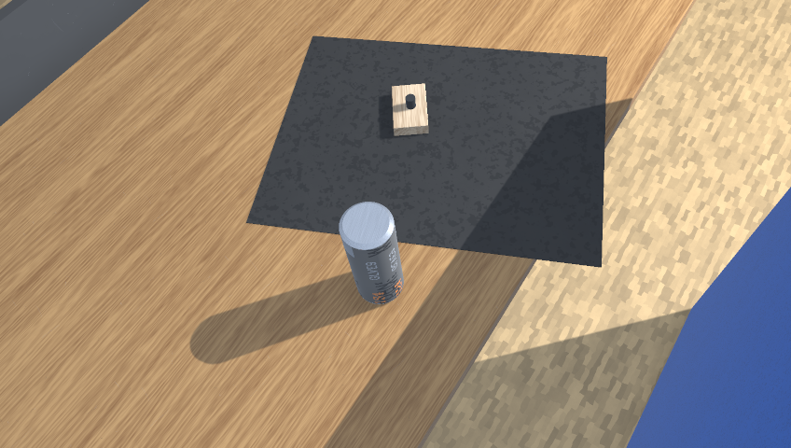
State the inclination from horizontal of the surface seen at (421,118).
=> approximately 0°
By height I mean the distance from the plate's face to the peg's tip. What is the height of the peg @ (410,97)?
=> approximately 0.6 in
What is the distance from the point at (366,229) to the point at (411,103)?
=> approximately 10.7 in
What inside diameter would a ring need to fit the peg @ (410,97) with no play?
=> approximately 0.5 in
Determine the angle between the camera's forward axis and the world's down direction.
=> approximately 31°
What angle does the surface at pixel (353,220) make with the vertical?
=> approximately 90°
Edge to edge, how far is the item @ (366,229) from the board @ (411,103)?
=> approximately 7.3 in
